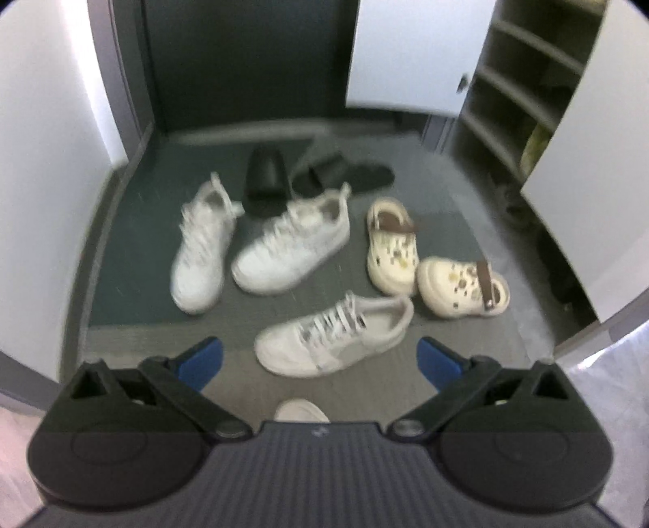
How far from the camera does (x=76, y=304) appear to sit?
1.651 ft

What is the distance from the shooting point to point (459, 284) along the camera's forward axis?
54.1 centimetres

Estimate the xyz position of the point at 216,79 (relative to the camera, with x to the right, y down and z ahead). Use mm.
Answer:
(-343, -619, 789)

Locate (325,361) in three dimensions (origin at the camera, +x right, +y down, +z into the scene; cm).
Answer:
(0.5, 15.3, 49.7)

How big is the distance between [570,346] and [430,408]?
0.76m

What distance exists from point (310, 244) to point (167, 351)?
35.9 cm

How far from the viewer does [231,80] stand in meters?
0.81

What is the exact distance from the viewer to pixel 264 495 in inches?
1.72

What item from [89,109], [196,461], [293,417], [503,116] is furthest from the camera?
[503,116]

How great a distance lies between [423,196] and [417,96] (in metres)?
0.32

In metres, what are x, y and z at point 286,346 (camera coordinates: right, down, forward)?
(-0.061, 0.128, 0.500)

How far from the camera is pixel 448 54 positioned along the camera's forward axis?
0.64 metres

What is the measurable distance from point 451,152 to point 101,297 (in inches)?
46.26

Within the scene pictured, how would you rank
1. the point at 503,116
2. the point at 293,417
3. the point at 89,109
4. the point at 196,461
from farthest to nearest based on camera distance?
the point at 503,116
the point at 89,109
the point at 293,417
the point at 196,461

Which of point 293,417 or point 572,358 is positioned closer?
point 293,417

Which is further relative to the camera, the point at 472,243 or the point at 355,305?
the point at 472,243

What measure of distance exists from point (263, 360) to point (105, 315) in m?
0.39

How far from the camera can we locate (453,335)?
1.945ft

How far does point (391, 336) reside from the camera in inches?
19.68

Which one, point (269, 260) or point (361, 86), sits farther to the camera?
point (361, 86)

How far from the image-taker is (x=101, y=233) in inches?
25.18

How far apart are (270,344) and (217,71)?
845 mm

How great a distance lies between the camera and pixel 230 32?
667mm
